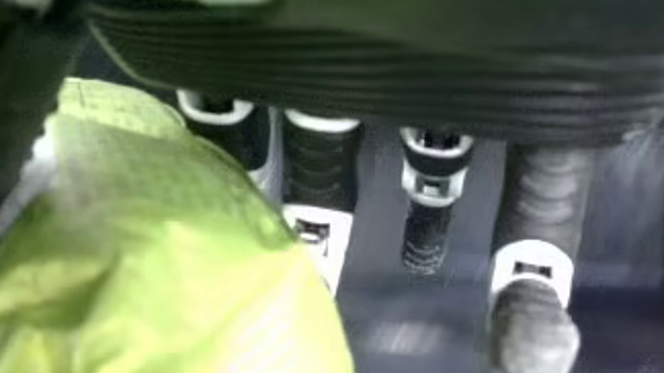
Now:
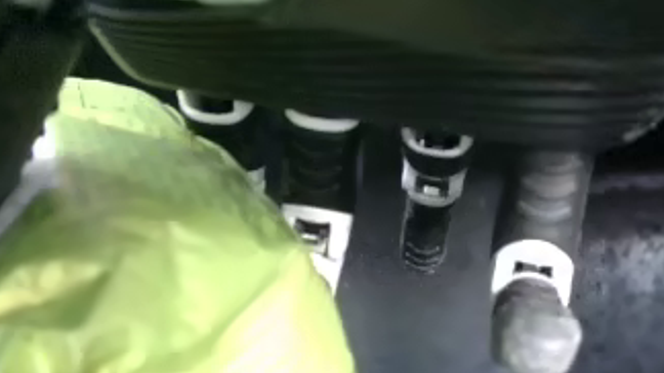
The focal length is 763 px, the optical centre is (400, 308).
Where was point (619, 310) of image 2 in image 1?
[603, 187]
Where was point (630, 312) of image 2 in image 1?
[612, 189]
